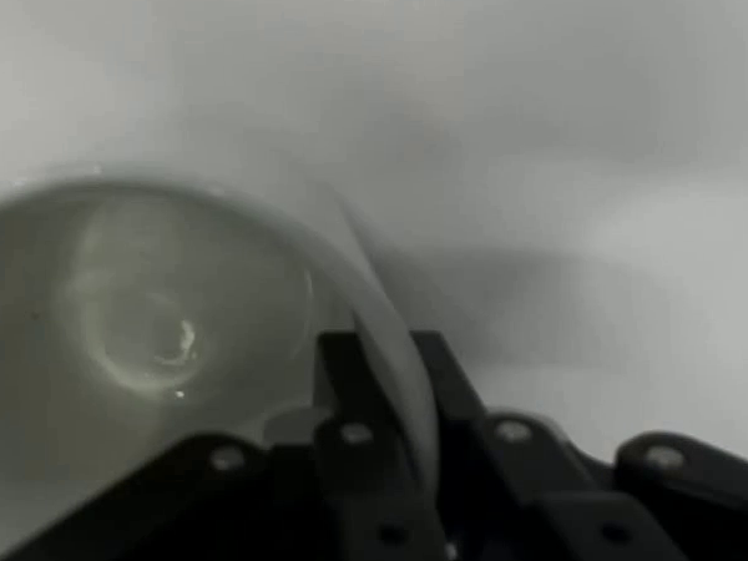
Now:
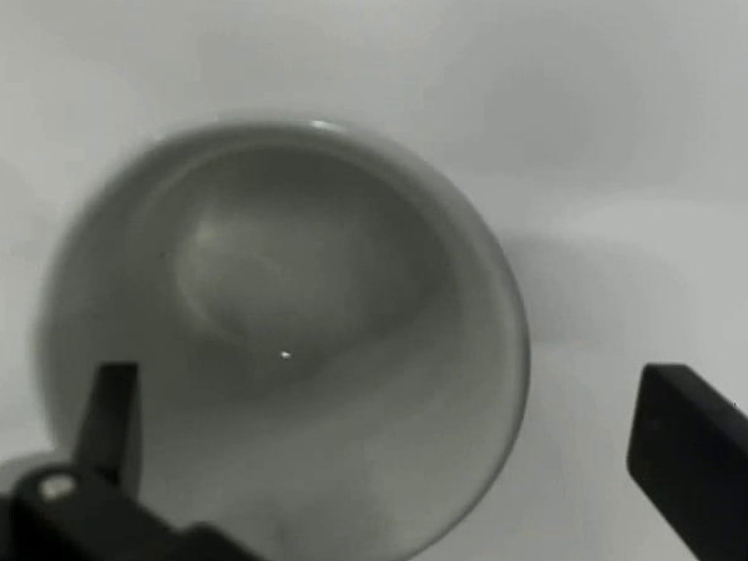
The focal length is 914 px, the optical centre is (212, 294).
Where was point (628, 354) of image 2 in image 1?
[621, 380]
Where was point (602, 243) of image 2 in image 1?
[598, 257]
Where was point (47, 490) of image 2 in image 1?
on the gripper
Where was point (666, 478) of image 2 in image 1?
on the gripper
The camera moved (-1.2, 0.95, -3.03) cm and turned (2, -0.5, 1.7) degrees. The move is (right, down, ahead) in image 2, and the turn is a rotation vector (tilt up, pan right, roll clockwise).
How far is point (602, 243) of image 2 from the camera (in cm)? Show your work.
Same point in image 1: (598, 257)
Lens distortion: small
Without the rotation = (598, 257) rotated by (-2, 0.5, -1.7) degrees = (606, 277)
Disparity in y = 277 - 243 = 34 px
Pixels from centre = 277 - 294 = -17 px
Depth = (focal length * move down - pixels from centre * move ahead) / disparity = (914 * 0.95 - (-17) * (-3.03)) / 34 = (868.3 - 51.51) / 34 = 816.79 / 34 = 24.0 cm
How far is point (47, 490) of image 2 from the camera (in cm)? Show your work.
Same point in image 1: it moves with the camera, so can't triangulate
Estimated depth ≈ 11.4 cm
